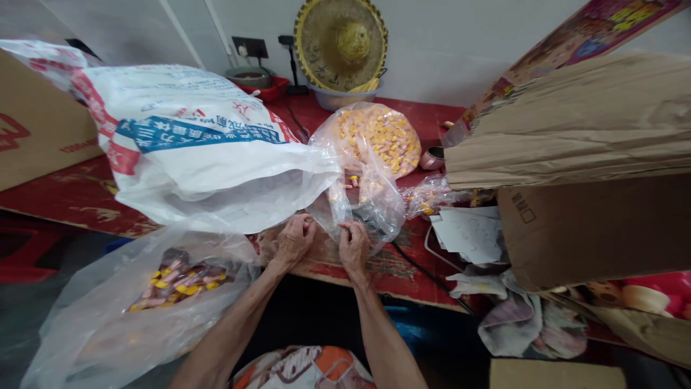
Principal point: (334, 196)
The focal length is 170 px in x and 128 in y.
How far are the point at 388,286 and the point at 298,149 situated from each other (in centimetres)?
46.9

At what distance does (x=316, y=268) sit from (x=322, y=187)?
0.267 metres

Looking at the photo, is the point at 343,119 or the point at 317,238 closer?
the point at 317,238

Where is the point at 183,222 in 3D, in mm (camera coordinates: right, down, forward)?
(-302, 69, 337)

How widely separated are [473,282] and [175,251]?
68.7 cm

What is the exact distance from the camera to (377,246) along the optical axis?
39.6 cm

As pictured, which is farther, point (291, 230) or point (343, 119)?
point (343, 119)

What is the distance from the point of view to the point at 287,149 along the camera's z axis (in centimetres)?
41.4

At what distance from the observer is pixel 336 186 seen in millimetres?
486

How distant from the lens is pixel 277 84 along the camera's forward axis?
83.3 centimetres

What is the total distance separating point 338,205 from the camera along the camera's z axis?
45.8 centimetres

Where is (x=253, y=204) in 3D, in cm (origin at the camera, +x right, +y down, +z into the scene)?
(-22.7, 3.0, 47.8)

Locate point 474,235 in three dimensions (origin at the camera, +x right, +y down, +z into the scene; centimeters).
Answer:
(32.4, 11.9, 38.6)

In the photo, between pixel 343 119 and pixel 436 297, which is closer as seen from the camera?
pixel 436 297

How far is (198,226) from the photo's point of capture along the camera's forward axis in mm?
348

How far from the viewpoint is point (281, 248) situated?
36.3cm

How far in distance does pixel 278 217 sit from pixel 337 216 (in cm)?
16.0

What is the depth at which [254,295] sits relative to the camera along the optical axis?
30.3 centimetres

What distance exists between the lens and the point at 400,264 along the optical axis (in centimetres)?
39.4

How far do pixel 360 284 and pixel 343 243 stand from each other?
0.336 feet

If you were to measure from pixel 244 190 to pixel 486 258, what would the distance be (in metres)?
0.642
